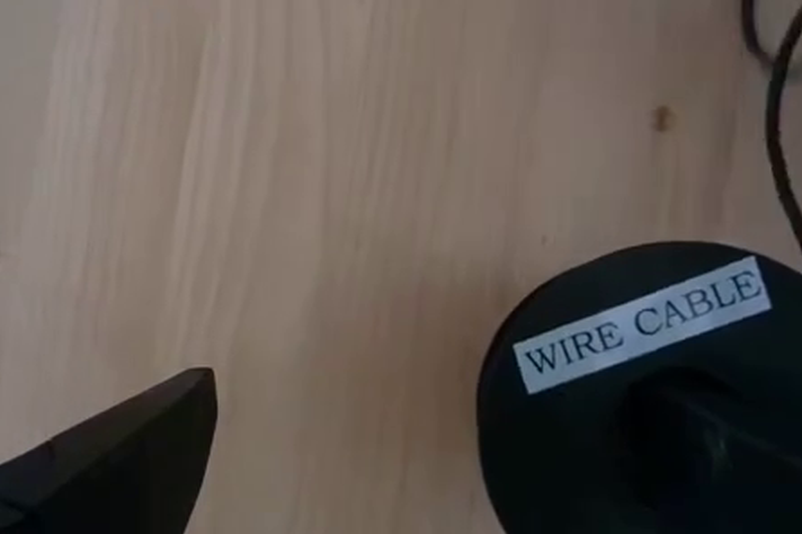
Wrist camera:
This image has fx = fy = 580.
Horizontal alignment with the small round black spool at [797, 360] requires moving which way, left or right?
Right.
